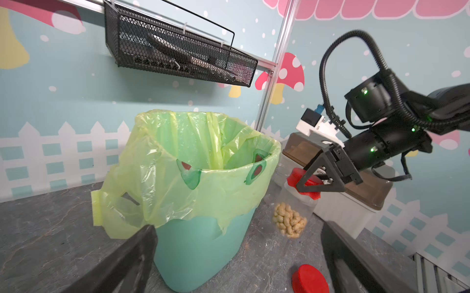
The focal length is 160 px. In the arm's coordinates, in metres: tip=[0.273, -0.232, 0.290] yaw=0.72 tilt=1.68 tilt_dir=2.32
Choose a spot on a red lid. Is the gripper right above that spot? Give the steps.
Red lid: at (309, 279)
Going straight down, the gripper lands: below the image
Gap right in the image ≈ 0.210 m
Gap up in the image ≈ 0.153 m
Image right, in the arm's axes = (cos(yaw), sin(yaw)) = (cos(0.72), sin(0.72)) = (0.752, 0.659)
Image up, in the arm's axes = (-sin(yaw), cos(yaw)) = (-0.659, 0.752)
Move = gap right × image right + gap up × image up = 0.210 × (0.752, 0.659) + 0.153 × (-0.659, 0.752) = (0.057, 0.253) m
Target = tip + move = (0.273, -0.232) + (0.057, 0.253) = (0.330, 0.021) m
Length of the move = √(0.057² + 0.253²) = 0.259 m
Lined up (within 0.02 m)? 0.259 ≥ 0.02, so no
